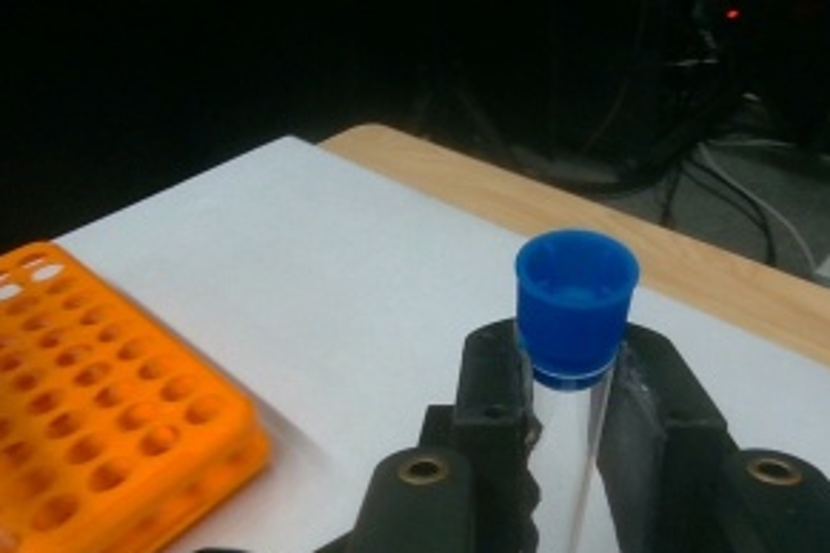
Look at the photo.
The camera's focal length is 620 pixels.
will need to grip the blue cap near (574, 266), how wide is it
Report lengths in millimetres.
approximately 13 millimetres
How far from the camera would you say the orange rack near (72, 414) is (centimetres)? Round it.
approximately 29 centimetres
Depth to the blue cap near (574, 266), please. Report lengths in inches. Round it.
approximately 3 inches
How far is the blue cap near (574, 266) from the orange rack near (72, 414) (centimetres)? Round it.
approximately 30 centimetres
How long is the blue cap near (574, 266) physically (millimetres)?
approximately 20 millimetres
